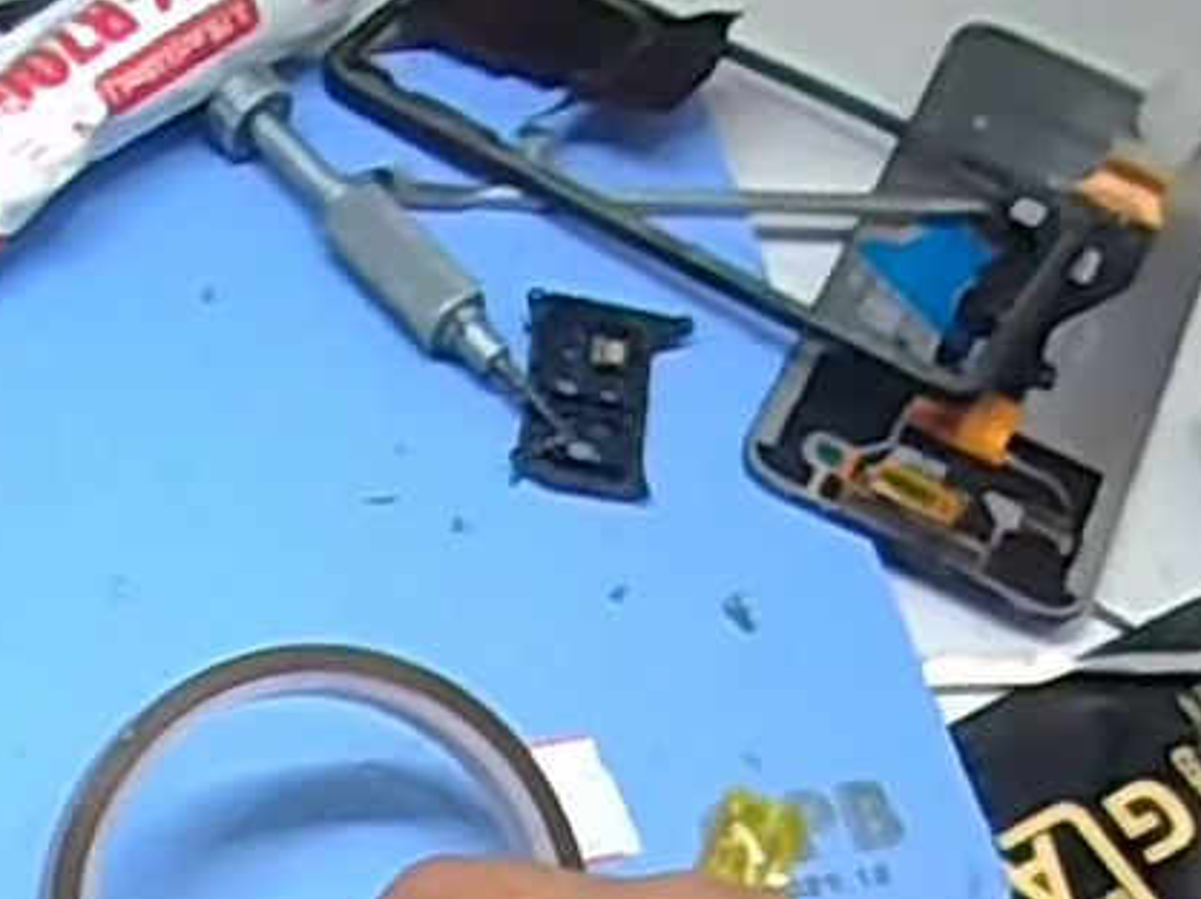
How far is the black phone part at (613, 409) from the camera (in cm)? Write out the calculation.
Edges: (613, 303), (575, 495)
Actual size across the line of sight ≈ 3.9 cm
Size in the image = √((613 - 575)² + (495 - 303)²) = 196 px
Focal length ≈ 1920 px
Distance from the camera = focal length · actual size / size in the image = 1920 · 3.9 / 196 = 38.2 cm
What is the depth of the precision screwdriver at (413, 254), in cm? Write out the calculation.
Edges: (220, 85), (594, 459)
Actual size across the line of sight ≈ 10.8 cm
Size in the image = √((594 - 220)² + (459 - 85)²) = 529 px
Distance from the camera = focal length · actual size / size in the image = 1920 · 10.8 / 529 = 39.2 cm
